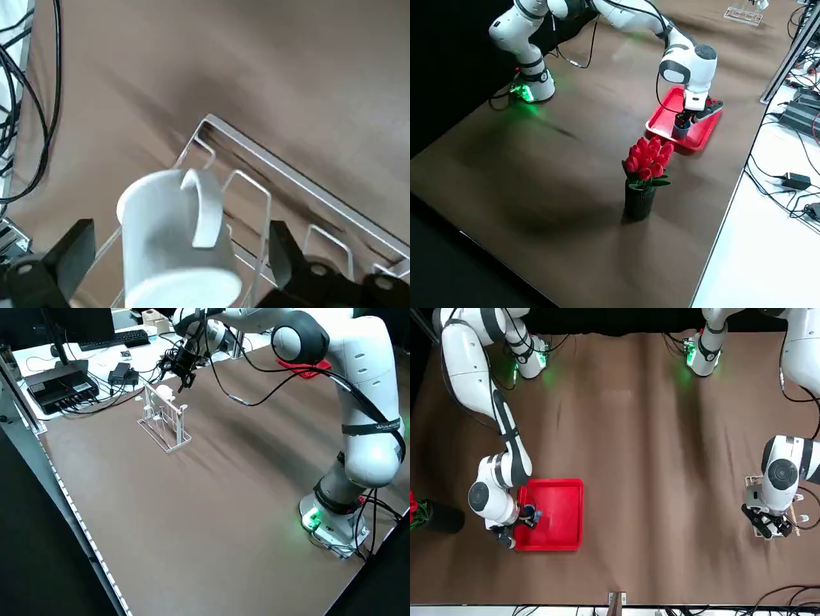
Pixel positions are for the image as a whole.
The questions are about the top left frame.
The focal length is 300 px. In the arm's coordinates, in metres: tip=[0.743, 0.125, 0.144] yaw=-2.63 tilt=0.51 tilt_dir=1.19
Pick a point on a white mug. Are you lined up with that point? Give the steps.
White mug: at (179, 243)
Spot straight below the gripper: (183, 224)
Offset right in the image ≈ 0.003 m
Offset up in the image ≈ -0.004 m
Image right, in the arm's axes = (cos(yaw), sin(yaw)) = (cos(-2.63), sin(-2.63)) = (-0.872, -0.490)
Image up, in the arm's axes = (-sin(yaw), cos(yaw)) = (0.490, -0.872)
Move = offset right · image right + offset up · image up = 0.003 · (-0.872, -0.490) + (-0.004) · (0.490, -0.872) = (-0.005, 0.002) m
New position = tip + move = (0.743, 0.125) + (-0.005, 0.002) = (0.738, 0.127) m
Length of the move = √((-0.005)² + 0.002²) = 0.005 m
Lined up (within 0.02 m)? 0.005 < 0.02, so yes
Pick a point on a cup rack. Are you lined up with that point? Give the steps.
Cup rack: at (313, 188)
Spot straight below the gripper: (183, 224)
Offset right in the image ≈ 0.060 m
Offset up in the image ≈ -0.052 m, after correcting for the viewing angle (in raw pixels, the point is above the landing spot)
Image right, in the arm's axes = (cos(yaw), sin(yaw)) = (cos(-2.63), sin(-2.63)) = (-0.872, -0.490)
Image up, in the arm's axes = (-sin(yaw), cos(yaw)) = (0.490, -0.872)
Move = offset right · image right + offset up · image up = 0.060 · (-0.872, -0.490) + (-0.052) · (0.490, -0.872) = (-0.078, 0.016) m
New position = tip + move = (0.743, 0.125) + (-0.078, 0.016) = (0.665, 0.141) m
Length of the move = √((-0.078)² + 0.016²) = 0.080 m
Lined up (within 0.02 m)? 0.080 ≥ 0.02, so no
